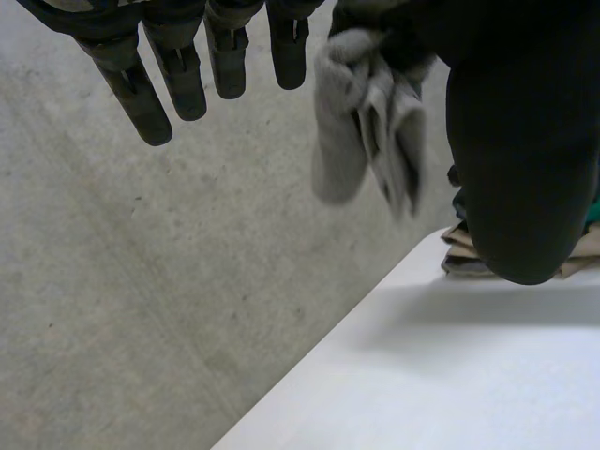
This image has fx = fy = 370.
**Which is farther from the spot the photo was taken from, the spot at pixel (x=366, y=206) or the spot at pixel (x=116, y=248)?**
The spot at pixel (x=366, y=206), I'd say.

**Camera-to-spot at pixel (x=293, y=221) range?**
About 0.787 meters.

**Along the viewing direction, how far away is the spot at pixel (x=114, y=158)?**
It's roughly 0.640 meters from the lens.

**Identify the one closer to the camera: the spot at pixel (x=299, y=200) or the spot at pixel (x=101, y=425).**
That would be the spot at pixel (x=101, y=425).

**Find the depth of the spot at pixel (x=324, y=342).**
The spot at pixel (x=324, y=342) sits about 0.735 meters away.

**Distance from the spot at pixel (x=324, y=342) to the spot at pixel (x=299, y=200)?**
I get 0.303 meters.

